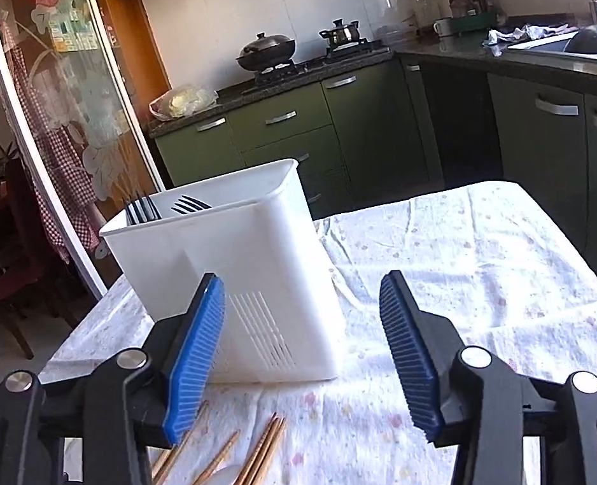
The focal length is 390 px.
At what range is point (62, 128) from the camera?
116.5 centimetres

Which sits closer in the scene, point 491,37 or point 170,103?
point 491,37

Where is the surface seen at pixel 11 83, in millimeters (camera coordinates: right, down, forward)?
(-883, -450, 889)

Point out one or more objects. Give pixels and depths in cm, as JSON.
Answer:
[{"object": "white utensil caddy", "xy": [249, 271], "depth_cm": 23.9}]

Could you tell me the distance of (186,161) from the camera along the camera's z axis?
1879 mm

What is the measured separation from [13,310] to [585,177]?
3.188m

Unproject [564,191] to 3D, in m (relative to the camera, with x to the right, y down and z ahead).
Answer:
(0.562, -0.089, 0.687)

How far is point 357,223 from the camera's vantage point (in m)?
0.492

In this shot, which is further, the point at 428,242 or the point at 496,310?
the point at 428,242

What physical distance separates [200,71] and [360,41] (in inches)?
38.74

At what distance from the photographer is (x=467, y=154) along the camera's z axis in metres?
1.253

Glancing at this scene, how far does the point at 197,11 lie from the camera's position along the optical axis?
6.556ft

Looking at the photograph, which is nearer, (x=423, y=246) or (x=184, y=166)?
(x=423, y=246)

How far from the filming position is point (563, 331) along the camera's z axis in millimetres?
232

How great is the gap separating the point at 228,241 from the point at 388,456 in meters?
0.166

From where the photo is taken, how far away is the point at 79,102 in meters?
1.286

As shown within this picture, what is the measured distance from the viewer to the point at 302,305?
0.812ft

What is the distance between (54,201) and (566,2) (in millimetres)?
1889
